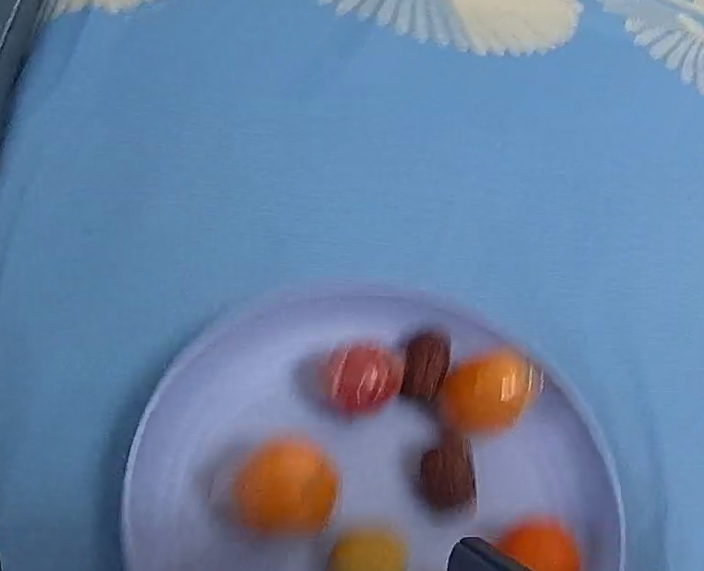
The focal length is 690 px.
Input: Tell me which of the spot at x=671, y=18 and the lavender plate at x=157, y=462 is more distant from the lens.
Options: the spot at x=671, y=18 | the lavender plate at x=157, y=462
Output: the spot at x=671, y=18
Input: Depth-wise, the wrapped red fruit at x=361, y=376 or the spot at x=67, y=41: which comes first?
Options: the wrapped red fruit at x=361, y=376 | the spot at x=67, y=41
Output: the wrapped red fruit at x=361, y=376
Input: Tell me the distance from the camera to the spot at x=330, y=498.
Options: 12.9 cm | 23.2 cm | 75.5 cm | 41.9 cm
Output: 23.2 cm
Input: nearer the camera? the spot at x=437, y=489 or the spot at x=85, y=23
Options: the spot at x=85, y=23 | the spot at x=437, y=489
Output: the spot at x=437, y=489
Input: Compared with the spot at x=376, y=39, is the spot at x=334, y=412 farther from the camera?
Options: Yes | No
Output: No
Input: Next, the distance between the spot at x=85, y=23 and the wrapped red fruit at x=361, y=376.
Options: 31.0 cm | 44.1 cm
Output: 31.0 cm
